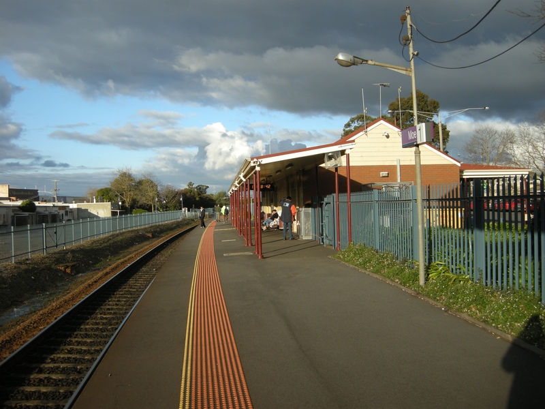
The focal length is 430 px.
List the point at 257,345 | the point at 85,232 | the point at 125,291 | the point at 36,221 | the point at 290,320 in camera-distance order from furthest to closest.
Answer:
the point at 36,221 → the point at 85,232 → the point at 125,291 → the point at 290,320 → the point at 257,345

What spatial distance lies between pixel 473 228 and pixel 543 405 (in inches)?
158

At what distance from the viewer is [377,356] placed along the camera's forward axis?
4996 mm

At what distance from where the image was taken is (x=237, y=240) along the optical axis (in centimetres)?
2184

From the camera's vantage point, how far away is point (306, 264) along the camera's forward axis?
12.0 metres

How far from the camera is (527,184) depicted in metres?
6.02

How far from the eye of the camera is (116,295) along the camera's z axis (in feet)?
31.9

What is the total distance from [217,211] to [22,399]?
228 ft

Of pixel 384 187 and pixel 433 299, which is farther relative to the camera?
pixel 384 187

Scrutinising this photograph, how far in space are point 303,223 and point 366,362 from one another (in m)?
14.5

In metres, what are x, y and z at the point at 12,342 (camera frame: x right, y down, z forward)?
(-3.97, 2.11, 6.52)

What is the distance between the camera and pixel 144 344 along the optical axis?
575 cm

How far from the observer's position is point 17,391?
456 centimetres

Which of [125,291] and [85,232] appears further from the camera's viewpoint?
[85,232]

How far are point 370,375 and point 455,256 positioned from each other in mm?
4464

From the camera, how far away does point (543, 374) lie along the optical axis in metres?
4.27

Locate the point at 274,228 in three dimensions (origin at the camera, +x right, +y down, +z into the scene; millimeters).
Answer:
(146, 1440, 26156)

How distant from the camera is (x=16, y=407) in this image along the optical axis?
4.17 meters

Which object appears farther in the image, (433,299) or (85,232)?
(85,232)

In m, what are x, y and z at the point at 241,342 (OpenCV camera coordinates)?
(-0.41, 1.83, 5.67)

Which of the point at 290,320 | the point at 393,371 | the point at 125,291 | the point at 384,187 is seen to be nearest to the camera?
the point at 393,371

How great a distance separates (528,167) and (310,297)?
25055 mm

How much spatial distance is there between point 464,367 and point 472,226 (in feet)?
11.4
